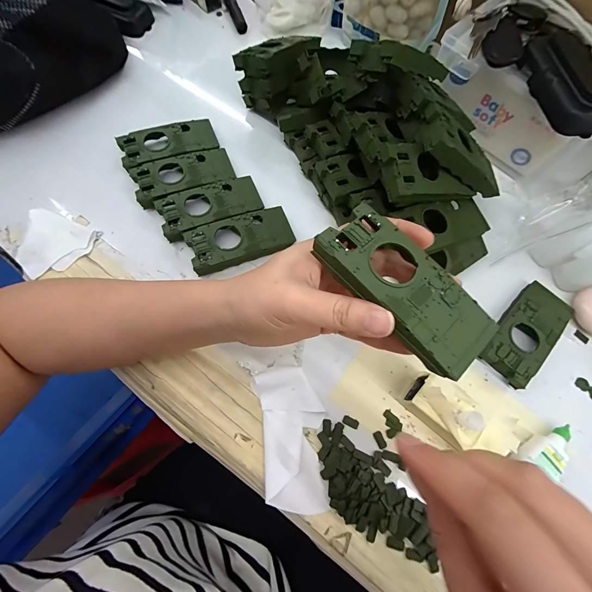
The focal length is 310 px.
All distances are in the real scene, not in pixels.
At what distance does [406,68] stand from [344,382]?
280 mm

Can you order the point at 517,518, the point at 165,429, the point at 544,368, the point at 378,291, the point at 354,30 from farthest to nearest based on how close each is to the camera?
the point at 165,429
the point at 354,30
the point at 544,368
the point at 378,291
the point at 517,518

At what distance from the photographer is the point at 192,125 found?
357mm

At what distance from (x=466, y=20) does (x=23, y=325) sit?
0.492 m

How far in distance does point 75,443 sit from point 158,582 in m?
0.198

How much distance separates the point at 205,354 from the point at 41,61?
0.400m

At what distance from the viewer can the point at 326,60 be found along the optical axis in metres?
0.318

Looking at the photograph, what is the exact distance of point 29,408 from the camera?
1.067ft

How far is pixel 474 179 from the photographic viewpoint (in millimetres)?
280

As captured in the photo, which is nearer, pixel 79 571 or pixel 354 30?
pixel 79 571

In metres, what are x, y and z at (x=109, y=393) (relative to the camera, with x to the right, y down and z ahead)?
(-0.219, 0.114, 0.358)

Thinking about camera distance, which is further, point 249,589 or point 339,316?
point 249,589

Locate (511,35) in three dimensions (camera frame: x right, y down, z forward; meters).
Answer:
(0.204, -0.246, 0.290)

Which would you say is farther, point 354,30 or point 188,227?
point 354,30

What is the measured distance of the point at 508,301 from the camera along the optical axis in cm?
31.4

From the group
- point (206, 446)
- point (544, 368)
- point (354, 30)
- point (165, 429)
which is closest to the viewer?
point (206, 446)

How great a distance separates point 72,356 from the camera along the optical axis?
0.790 feet

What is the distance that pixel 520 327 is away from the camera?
0.940ft

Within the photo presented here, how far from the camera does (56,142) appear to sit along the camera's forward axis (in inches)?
15.47

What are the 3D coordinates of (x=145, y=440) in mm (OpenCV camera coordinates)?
(-295, 283, 600)

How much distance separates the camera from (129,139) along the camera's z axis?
1.117ft

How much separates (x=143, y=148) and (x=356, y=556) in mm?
440

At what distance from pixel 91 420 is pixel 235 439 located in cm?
20.3
